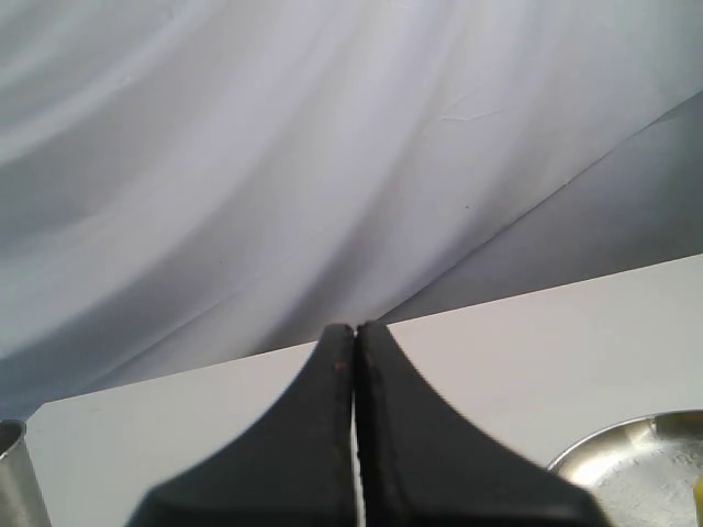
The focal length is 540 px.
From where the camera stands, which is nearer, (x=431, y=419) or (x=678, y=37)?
(x=431, y=419)

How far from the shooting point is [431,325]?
531 mm

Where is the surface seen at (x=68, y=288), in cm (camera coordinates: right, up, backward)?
(-35.4, -6.2, -68.8)

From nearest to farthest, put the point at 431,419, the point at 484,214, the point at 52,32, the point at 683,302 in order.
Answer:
the point at 431,419
the point at 683,302
the point at 52,32
the point at 484,214

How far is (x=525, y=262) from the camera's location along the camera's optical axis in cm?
74.3

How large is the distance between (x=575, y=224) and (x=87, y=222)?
2.044 feet

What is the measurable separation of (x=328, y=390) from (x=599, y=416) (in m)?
0.33

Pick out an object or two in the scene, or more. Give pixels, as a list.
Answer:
- metal cylinder [14, 471]

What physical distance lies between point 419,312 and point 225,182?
1.049 ft

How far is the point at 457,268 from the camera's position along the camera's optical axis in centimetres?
74.3

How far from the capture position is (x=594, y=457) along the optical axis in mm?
308

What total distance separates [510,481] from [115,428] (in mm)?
506

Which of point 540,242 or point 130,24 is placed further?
point 540,242

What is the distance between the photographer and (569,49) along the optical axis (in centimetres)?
64.0

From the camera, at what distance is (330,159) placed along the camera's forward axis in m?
0.67

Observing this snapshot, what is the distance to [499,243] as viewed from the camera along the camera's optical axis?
2.403 ft

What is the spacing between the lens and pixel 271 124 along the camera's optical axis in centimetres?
64.8

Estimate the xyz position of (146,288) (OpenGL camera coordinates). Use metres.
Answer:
(-0.261, -0.063, -0.699)
